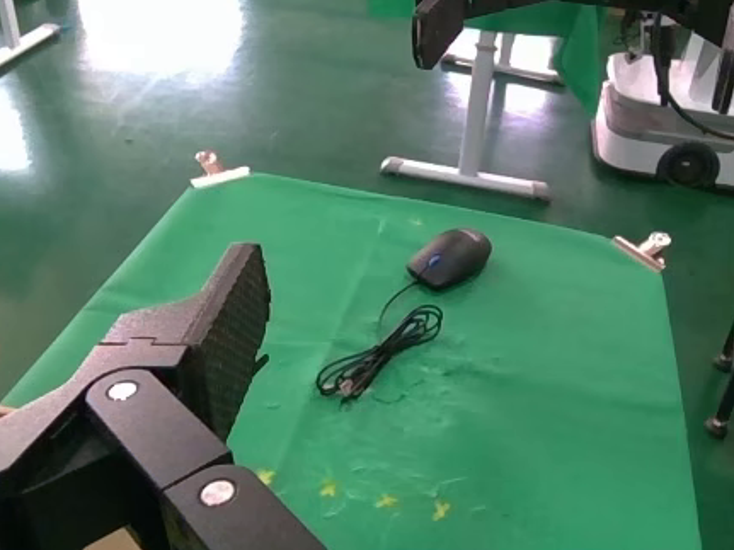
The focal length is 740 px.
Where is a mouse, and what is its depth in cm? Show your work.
Pixel: (450, 257)
Opposite edges: (422, 284), (483, 233)
Span in the image = √((483 − 422)² + (284 − 233)²) = 80 px
True span ≈ 9.4 cm
Distance from the camera = focal length × true span ÷ span in the image = 740 × 9.4 ÷ 80 = 87.0 cm
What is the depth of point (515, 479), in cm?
62.0
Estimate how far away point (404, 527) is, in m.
0.574
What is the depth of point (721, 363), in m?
1.741
